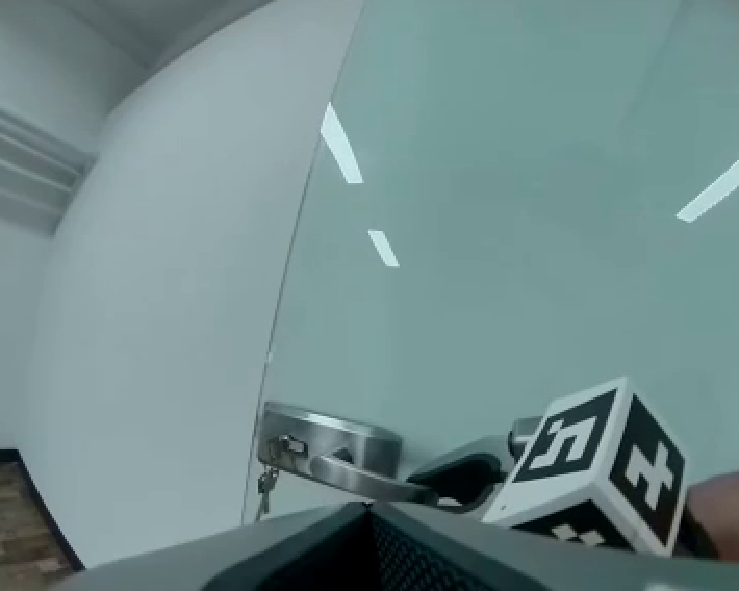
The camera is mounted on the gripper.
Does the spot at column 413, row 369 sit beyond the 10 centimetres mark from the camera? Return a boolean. True
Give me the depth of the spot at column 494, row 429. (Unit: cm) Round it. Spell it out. Thirty centimetres.
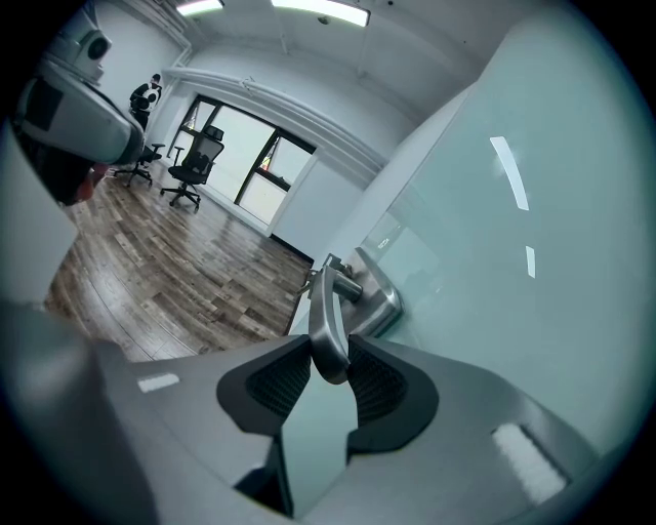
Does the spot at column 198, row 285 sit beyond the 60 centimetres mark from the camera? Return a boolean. True
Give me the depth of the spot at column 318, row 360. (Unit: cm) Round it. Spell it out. Nine centimetres.
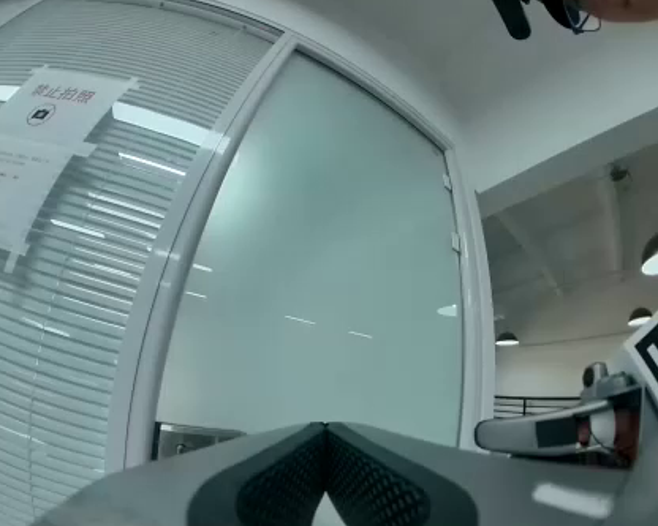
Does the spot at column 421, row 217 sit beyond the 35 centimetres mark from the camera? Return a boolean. True
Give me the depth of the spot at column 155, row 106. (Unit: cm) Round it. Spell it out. Forty-two centimetres.
